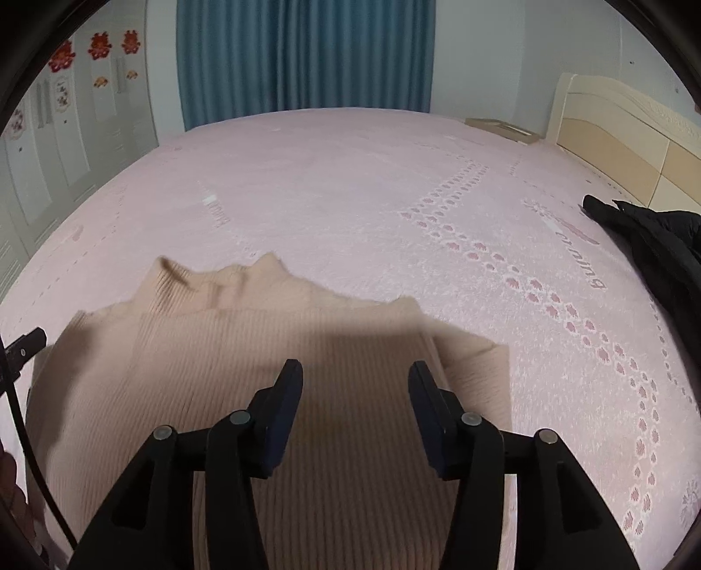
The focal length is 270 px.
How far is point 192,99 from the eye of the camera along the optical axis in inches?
52.37

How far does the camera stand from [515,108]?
4.849 feet

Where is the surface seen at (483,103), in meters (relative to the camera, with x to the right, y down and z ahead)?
(0.983, -1.499, 1.499)

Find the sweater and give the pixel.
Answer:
[219, 364]

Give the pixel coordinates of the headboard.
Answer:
(622, 136)

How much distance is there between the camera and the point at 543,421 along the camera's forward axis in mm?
143

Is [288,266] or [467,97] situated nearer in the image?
[288,266]

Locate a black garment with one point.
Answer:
(657, 246)

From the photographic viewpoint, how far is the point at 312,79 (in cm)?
135.7

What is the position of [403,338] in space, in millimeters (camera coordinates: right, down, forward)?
(33, 27, 184)

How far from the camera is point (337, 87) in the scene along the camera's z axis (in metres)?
1.455

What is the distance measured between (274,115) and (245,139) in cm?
48.2

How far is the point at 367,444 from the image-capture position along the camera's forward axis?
0.130 metres

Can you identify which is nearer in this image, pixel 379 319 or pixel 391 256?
pixel 379 319

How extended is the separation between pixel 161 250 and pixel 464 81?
7.129 feet

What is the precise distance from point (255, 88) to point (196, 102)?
1.571 ft

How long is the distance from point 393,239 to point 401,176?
0.659ft

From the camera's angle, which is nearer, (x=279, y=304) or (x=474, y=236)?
(x=279, y=304)

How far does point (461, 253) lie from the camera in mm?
272

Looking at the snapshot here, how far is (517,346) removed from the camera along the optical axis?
0.622ft
